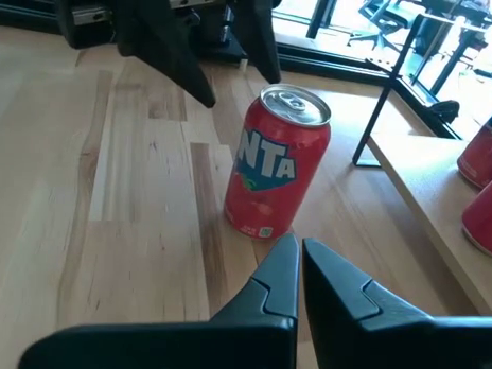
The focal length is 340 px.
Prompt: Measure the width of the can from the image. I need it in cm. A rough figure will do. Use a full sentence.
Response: Measured across, the can comes to 6 cm.

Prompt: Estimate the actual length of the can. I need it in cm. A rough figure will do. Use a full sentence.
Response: The real-world length of the can comes to approximately 13 cm.

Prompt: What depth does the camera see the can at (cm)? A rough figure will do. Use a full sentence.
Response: By my estimate, the can is 25 cm from the camera.

